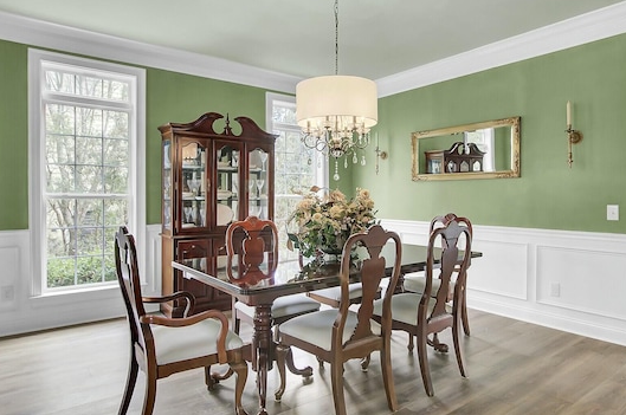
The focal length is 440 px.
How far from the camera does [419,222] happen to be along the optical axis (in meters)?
5.19

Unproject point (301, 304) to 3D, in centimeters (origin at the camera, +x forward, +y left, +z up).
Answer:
(303, 8, -66)

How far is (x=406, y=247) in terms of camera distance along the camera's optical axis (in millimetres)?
3534

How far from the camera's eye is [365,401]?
2556 mm

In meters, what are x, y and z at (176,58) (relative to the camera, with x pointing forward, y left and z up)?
(4.66, 1.40, 1.54)

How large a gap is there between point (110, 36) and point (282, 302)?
297 centimetres

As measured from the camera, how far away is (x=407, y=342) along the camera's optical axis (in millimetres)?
3538

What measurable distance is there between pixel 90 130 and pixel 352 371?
3.29 m

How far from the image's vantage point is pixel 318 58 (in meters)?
4.72

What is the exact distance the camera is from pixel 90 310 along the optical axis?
168 inches

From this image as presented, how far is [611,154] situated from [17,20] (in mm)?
5003

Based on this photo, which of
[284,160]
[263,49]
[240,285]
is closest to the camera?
[240,285]

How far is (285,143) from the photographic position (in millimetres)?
5707

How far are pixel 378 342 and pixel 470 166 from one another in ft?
9.05

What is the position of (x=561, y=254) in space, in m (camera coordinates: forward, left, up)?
(3.83, -2.21, -0.42)

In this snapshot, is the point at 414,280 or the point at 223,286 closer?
the point at 223,286

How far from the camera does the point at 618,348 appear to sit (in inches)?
132

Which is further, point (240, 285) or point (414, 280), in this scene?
point (414, 280)

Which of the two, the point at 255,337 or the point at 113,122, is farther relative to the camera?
the point at 113,122

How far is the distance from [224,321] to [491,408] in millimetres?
1552

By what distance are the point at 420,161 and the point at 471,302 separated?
1.68 m

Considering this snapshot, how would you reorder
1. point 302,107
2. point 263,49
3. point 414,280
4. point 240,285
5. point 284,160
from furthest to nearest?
point 284,160 → point 263,49 → point 414,280 → point 302,107 → point 240,285

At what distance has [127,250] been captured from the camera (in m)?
2.16
